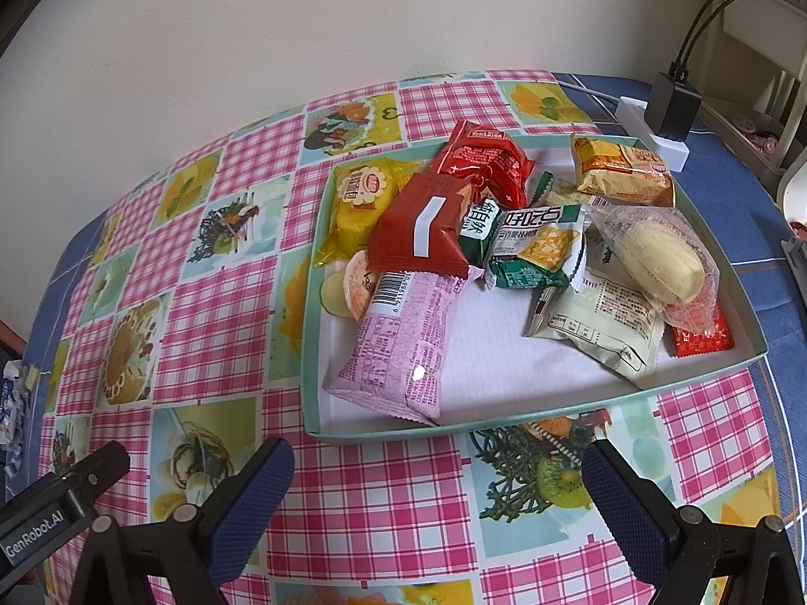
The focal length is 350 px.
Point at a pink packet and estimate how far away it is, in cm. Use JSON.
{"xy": [393, 372], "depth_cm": 17.2}
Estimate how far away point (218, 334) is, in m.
0.24
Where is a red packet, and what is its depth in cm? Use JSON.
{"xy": [483, 156], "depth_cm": 22.7}
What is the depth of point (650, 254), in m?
0.16
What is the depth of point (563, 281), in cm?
17.5
